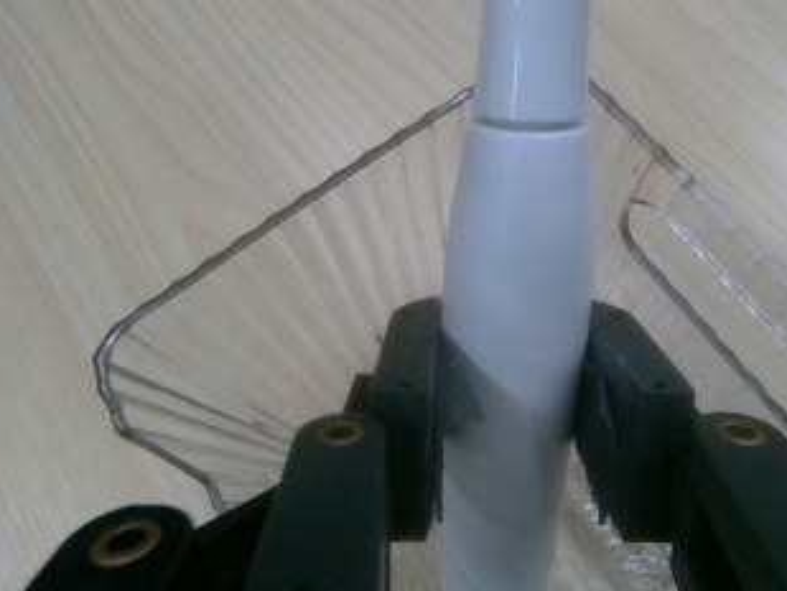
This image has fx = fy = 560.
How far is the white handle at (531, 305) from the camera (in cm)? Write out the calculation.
True span ~ 2.3 cm
Opposite edges: (444, 302), (589, 308)
Span in pixels = sqrt((589 - 444)**2 + (308 - 302)**2) = 145 px
Depth = focal length * true span / span in pixels = 560 * 2.3 / 145 = 8.9 cm
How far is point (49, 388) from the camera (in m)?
0.19
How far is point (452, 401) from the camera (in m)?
0.09
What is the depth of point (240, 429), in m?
0.18
